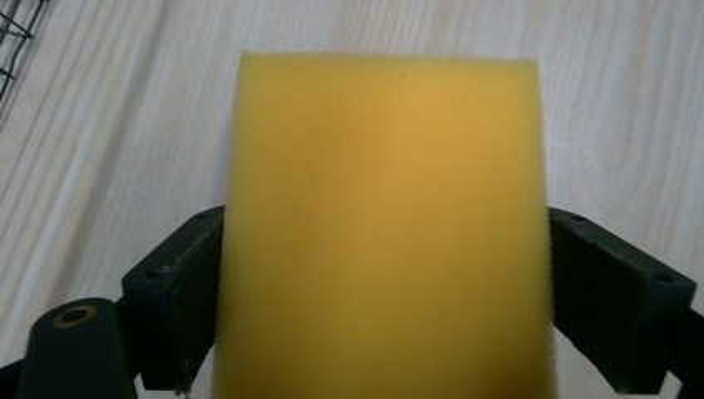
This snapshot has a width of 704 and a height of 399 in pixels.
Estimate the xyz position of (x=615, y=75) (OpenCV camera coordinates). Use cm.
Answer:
(8.5, -4.0, 11.4)

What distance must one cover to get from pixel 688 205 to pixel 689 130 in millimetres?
24

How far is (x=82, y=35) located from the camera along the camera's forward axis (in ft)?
0.374

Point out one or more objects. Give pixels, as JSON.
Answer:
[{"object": "sponge", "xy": [382, 225]}]

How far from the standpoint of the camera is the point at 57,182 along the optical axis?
0.107 meters

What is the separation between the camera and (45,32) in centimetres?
11.4

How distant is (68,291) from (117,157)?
0.136 feet

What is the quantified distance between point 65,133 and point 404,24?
11.1 centimetres

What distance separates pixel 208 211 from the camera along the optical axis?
0.097 meters

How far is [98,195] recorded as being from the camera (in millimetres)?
107

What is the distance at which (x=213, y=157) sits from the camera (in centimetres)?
10.9

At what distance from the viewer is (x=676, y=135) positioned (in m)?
0.112

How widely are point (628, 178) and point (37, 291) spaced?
17.9 cm

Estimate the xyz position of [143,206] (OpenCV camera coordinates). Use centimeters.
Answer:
(-6.2, 0.2, 10.7)

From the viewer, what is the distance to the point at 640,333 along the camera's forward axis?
64mm
